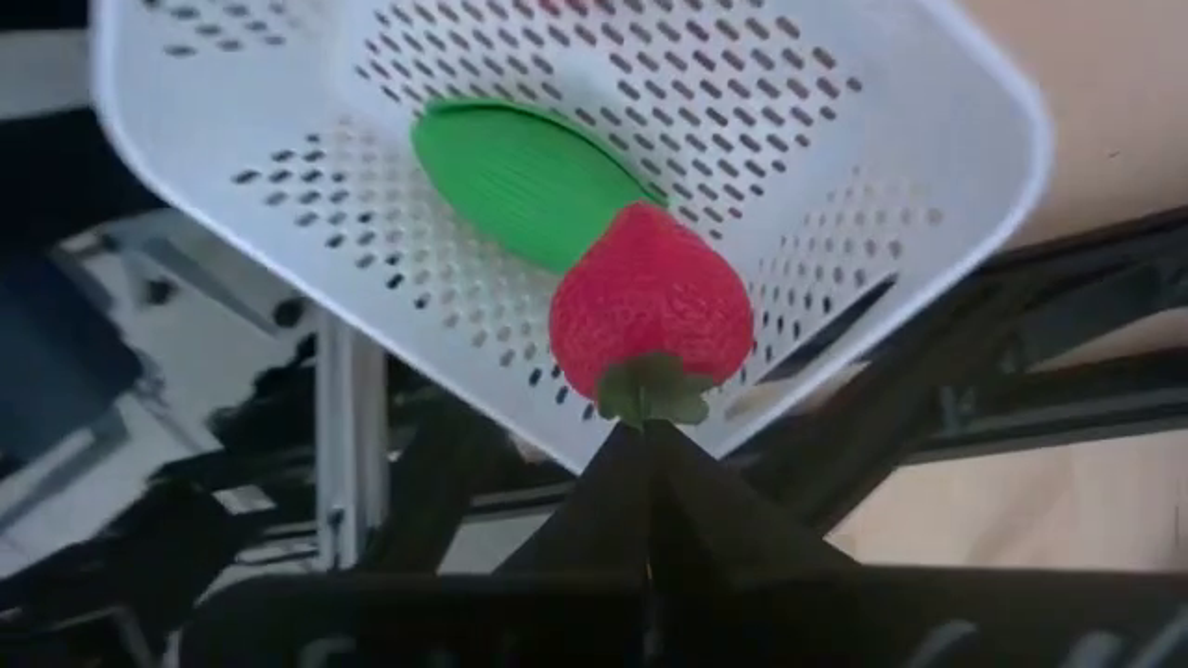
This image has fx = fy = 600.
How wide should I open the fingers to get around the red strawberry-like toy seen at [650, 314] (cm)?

~3 cm

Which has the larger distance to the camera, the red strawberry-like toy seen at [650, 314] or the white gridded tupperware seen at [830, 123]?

The white gridded tupperware

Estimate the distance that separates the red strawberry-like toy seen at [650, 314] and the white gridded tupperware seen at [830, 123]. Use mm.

~122 mm

